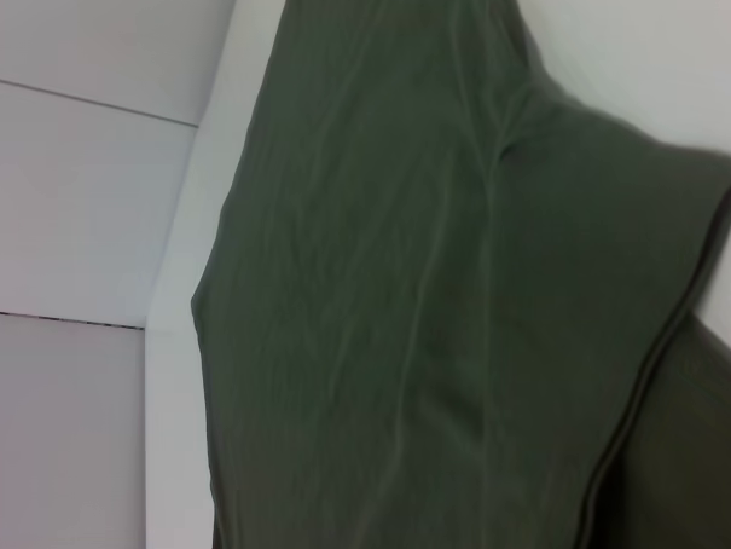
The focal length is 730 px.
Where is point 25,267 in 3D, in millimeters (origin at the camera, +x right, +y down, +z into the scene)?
(-529, -10, 1157)

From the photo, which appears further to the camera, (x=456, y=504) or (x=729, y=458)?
(x=456, y=504)

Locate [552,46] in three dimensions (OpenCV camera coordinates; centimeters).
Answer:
(7.4, -9.0, 29.0)

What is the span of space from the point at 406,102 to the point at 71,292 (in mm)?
956

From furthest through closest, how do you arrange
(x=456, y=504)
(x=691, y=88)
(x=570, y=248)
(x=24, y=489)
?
(x=24, y=489)
(x=456, y=504)
(x=570, y=248)
(x=691, y=88)

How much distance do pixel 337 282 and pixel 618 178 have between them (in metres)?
0.251

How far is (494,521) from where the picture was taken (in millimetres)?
272

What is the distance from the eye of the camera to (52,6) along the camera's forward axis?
88.9 centimetres

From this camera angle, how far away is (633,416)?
0.215 metres

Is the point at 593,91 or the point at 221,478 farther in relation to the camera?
the point at 221,478

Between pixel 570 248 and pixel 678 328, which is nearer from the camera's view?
pixel 678 328

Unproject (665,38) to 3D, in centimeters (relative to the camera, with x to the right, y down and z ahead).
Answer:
(9.5, -7.5, 23.4)

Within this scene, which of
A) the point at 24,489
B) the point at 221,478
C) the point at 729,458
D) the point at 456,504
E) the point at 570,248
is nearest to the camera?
the point at 729,458

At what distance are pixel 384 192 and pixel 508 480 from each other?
0.652 feet

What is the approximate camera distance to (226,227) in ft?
2.609

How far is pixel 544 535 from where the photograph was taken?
0.244 metres

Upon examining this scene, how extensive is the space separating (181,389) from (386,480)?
2.004ft

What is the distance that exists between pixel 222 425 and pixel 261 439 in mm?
129

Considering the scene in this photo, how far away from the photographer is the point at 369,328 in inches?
16.24

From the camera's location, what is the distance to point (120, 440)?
113.1 cm

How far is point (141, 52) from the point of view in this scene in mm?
954

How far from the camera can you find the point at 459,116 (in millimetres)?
348

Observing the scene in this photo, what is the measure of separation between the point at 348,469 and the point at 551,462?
0.187 metres
